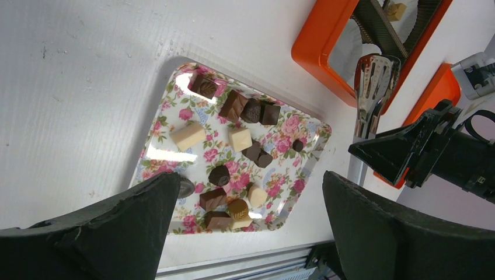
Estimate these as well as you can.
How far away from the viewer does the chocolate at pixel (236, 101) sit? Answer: 30.5 cm
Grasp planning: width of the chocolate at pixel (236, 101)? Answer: 2.3 cm
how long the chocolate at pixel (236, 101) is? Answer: 3.4 cm
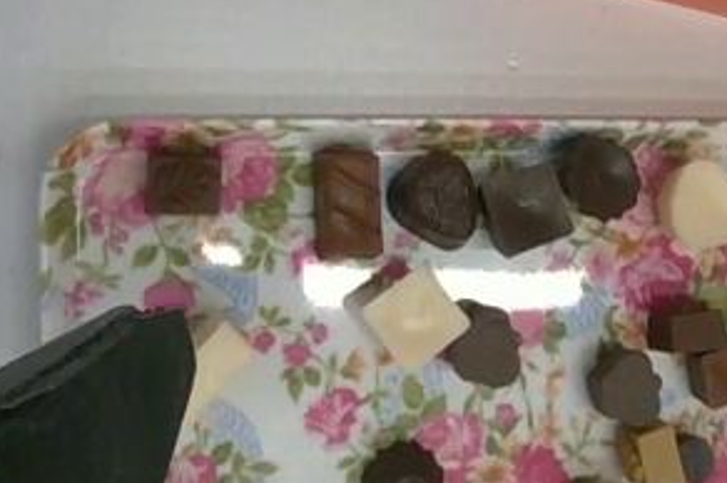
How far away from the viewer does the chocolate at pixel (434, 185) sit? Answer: 35.5 cm
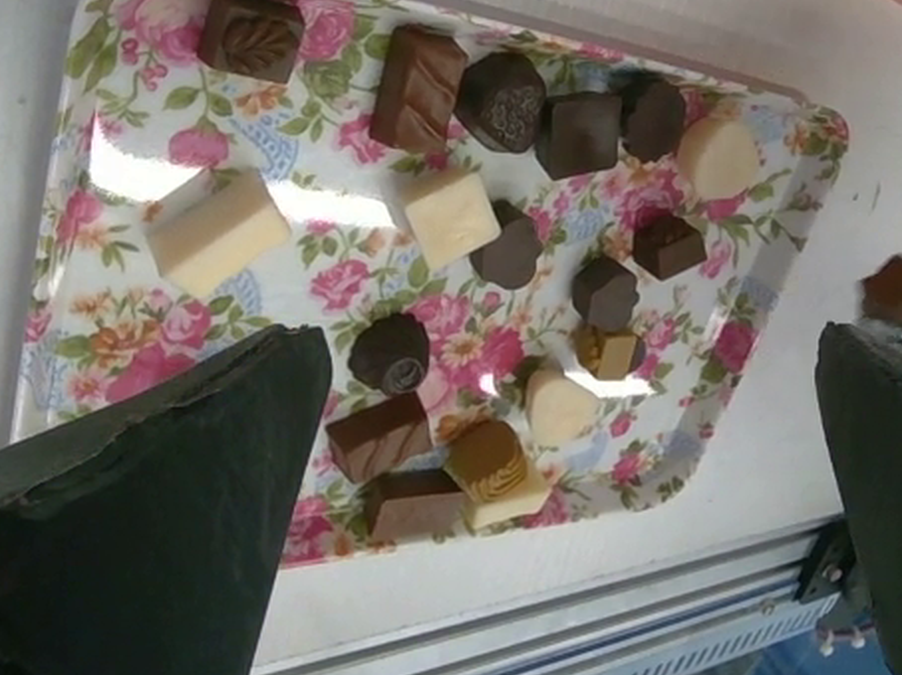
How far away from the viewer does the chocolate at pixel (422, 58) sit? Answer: 25.1 cm
